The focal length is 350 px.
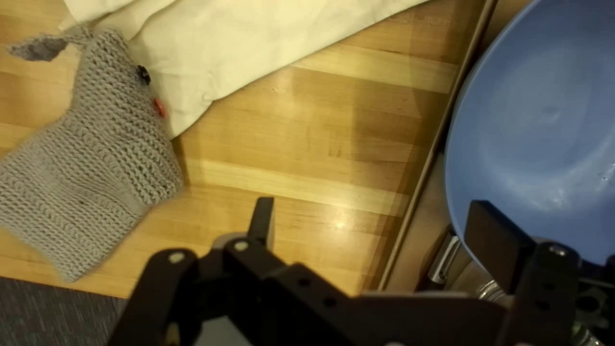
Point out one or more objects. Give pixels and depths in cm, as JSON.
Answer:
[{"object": "tray", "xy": [428, 220], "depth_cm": 38.3}, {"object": "bowl", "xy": [538, 110], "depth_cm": 33.2}]

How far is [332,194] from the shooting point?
0.382 m

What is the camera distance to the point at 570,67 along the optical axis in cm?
31.5

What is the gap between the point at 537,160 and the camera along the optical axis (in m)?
0.349

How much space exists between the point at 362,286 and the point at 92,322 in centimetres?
251.7

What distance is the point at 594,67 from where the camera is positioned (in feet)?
1.028

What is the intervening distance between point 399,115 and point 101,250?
36.6cm

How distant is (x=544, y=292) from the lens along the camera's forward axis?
89 mm

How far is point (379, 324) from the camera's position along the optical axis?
0.246ft

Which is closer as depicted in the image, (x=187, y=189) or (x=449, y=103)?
(x=449, y=103)

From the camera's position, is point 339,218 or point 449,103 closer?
point 449,103

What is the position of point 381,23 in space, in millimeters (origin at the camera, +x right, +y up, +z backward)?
(66, 133, -313)

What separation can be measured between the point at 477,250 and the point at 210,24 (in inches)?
11.42

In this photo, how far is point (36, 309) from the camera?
2315 mm

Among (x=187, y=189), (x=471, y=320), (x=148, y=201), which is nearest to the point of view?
(x=471, y=320)

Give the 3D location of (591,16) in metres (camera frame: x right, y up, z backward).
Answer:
(0.226, 0.125, -0.281)

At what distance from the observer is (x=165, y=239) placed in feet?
1.328

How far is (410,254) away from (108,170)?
33.3 cm
